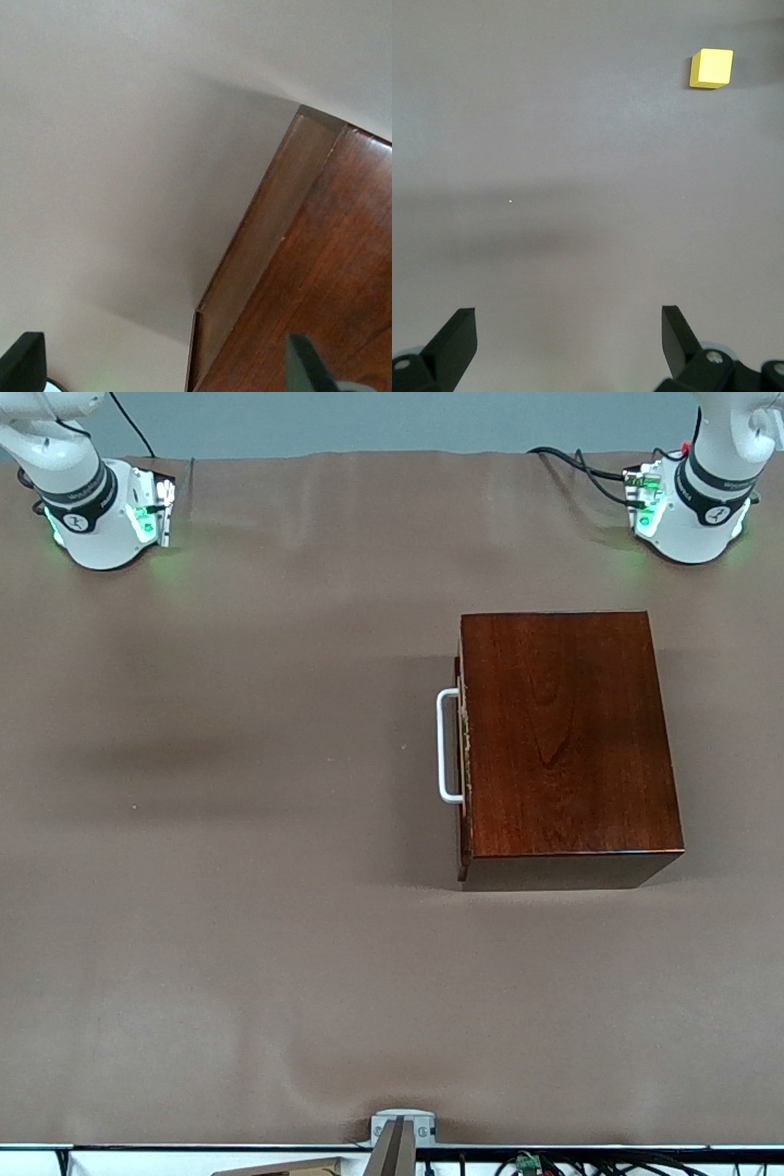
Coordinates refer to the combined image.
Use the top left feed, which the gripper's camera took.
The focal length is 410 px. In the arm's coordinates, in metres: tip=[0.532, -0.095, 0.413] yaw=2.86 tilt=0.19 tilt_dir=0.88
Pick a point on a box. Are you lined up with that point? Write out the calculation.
Box: pixel (377, 292)
Spot straight below the gripper: (206, 166)
Error right in the picture ≈ 0.165 m
Error up in the picture ≈ -0.079 m
Picture right, in the arm's axes = (cos(yaw), sin(yaw)) = (cos(2.86), sin(2.86)) = (-0.961, 0.278)
Picture up, in the arm's axes = (-sin(yaw), cos(yaw)) = (-0.278, -0.961)
Move = error right × picture right + error up × picture up = 0.165 × (-0.961, 0.278) + (-0.079) × (-0.278, -0.961) = (-0.137, 0.122) m
Target = tip + move = (0.532, -0.095) + (-0.137, 0.122) = (0.395, 0.027) m
Length of the move = √((-0.137)² + 0.122²) = 0.183 m
Lined up (within 0.02 m)? 0.183 ≥ 0.02, so no
